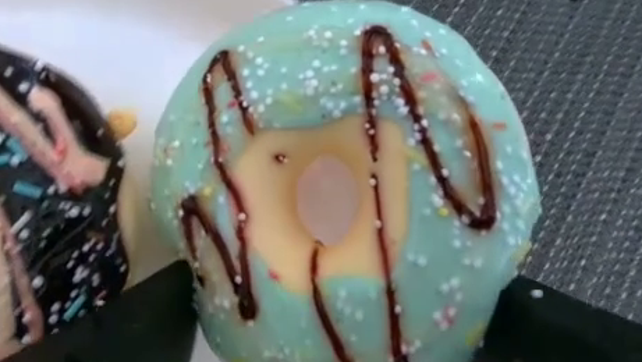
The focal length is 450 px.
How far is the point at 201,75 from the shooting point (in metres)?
0.087

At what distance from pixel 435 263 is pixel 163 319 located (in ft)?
0.159

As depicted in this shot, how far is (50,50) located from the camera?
11.6 cm

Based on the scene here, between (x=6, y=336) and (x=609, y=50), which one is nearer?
(x=6, y=336)

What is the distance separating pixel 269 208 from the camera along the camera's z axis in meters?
0.081

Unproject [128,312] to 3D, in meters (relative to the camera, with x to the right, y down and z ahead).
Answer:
(-0.032, 0.022, 0.072)

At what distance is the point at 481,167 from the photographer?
80mm

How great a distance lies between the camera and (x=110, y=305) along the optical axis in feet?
0.243

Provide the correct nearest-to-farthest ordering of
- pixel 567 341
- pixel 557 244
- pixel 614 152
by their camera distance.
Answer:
pixel 567 341 < pixel 557 244 < pixel 614 152

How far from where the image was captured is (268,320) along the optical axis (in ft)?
0.257

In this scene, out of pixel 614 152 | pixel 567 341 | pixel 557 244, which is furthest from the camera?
pixel 614 152

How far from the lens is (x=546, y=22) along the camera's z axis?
19.3cm

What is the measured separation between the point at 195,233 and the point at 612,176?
182 millimetres

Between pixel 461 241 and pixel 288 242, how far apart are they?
0.096 feet

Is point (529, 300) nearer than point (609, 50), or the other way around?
point (529, 300)

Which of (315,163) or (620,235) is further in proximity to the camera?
(620,235)

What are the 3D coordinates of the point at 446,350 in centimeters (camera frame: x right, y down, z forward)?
(2.1, 2.9, 8.0)

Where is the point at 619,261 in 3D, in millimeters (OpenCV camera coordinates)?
(118, 32, 189)

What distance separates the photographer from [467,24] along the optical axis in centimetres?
17.6

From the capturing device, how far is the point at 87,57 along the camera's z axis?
0.120 metres

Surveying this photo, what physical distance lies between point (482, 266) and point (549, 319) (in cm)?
1.2

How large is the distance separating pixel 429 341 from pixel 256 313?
0.098 ft

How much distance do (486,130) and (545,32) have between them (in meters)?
0.137
